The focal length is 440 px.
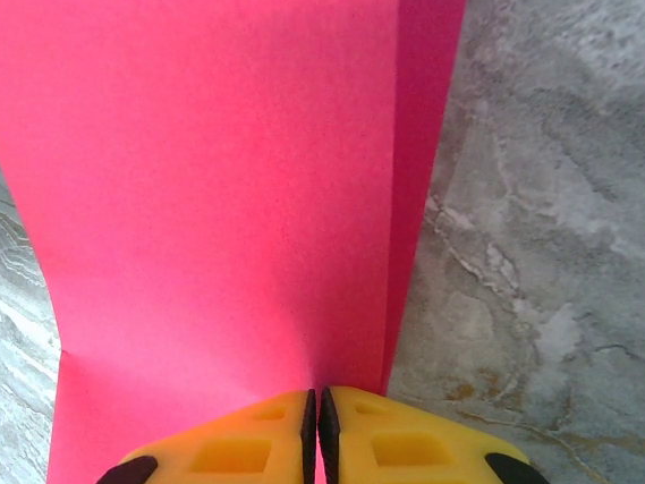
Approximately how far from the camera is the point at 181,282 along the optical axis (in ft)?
0.331

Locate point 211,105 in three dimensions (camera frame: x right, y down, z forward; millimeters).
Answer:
(-21, -25, 82)

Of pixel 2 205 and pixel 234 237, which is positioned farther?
pixel 2 205

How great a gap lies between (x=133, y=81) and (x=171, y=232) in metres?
0.032

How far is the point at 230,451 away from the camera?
70mm

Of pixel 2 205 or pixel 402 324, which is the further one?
pixel 2 205

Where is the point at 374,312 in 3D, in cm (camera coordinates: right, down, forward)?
(1.0, 1.3, 8.2)

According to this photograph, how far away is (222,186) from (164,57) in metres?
0.027

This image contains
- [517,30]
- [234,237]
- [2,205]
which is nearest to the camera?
[517,30]

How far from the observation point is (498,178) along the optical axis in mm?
68

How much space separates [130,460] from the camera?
62 mm

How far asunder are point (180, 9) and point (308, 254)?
5.0 cm

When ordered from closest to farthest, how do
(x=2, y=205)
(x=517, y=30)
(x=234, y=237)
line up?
1. (x=517, y=30)
2. (x=234, y=237)
3. (x=2, y=205)

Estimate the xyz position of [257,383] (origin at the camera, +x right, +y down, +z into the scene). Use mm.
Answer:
(-15, 32, 100)

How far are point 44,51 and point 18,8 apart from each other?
1.2 centimetres

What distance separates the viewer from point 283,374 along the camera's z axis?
0.095 meters

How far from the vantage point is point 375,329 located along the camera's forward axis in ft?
0.271

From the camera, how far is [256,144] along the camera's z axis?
80 millimetres

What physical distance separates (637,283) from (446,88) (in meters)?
0.040

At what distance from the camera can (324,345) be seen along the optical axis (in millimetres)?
88

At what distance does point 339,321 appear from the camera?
3.35 inches

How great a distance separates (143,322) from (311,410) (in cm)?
5.6

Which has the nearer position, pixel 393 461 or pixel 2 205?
pixel 393 461
